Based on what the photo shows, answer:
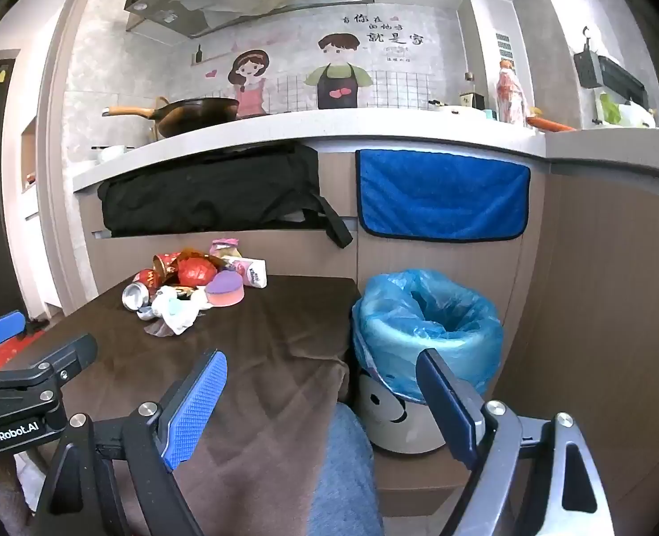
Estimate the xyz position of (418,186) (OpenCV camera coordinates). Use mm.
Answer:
(166, -153, 475)

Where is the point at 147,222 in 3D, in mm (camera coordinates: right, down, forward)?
(-474, -124, 595)

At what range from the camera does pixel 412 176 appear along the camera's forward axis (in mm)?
471

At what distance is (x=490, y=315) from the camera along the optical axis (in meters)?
0.37

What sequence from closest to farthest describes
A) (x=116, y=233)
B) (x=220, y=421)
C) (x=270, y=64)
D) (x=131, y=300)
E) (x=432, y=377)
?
(x=432, y=377) < (x=220, y=421) < (x=131, y=300) < (x=116, y=233) < (x=270, y=64)

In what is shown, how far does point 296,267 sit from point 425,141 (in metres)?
0.37

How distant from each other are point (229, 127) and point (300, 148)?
0.515 ft

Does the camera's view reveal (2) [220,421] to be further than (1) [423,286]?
No

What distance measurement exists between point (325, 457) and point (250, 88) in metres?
1.26

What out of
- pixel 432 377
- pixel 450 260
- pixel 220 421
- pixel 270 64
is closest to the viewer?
pixel 432 377

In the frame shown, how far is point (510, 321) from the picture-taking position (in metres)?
0.54

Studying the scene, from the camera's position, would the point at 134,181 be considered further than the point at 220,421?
Yes

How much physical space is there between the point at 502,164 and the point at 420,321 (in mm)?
355

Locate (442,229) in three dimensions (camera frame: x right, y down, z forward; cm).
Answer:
(21.8, -7.6, 49.5)

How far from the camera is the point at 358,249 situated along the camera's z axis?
0.55 metres

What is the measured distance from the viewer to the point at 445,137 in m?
0.43

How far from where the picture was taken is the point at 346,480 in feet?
0.60

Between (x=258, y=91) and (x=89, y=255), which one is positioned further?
(x=258, y=91)

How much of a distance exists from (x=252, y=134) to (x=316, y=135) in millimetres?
129

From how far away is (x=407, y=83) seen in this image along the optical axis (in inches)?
34.21

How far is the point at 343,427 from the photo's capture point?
243 mm

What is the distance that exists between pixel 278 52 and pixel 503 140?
994 mm

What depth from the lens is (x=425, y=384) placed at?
9.8cm
